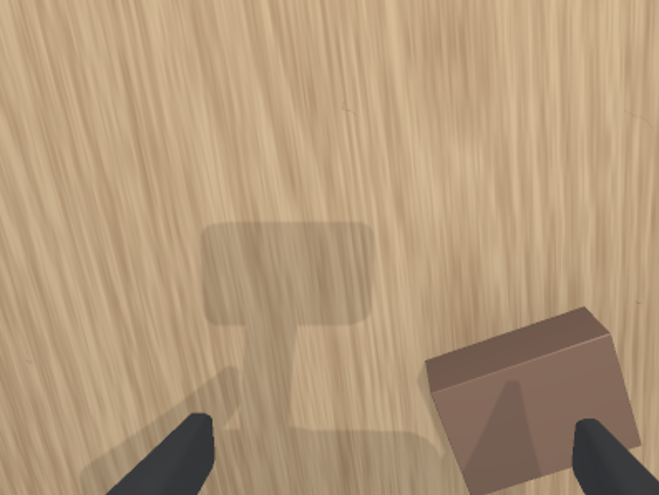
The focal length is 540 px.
Gripper vs point (258,235) in the camera picture: move up or move down to point straight at it?
Answer: up
Relative to the gripper, how far over to the left or right is the block seen at (528,399)?
Answer: right by 4.3 centimeters
whats the distance to point (477,475) from the gripper fingers
Answer: 7.0 centimeters
Camera view: point (258,235) left or right of the gripper?
Answer: left
With 2 centimeters more along my pointing direction, would I still be short of the block seen at (528,399)? Reply YES or NO.
Answer: YES
